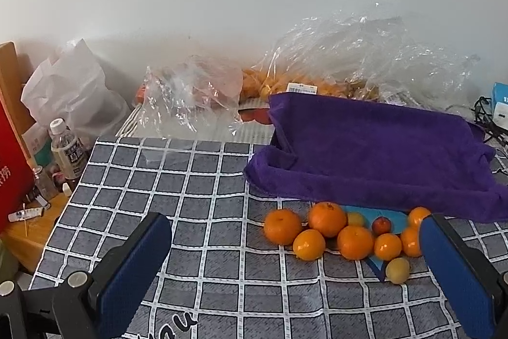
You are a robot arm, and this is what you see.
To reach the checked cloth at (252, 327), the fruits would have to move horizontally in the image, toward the left.
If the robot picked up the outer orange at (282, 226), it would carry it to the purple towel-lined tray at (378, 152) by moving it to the right in the frame.
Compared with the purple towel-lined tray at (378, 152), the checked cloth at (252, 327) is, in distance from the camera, closer.
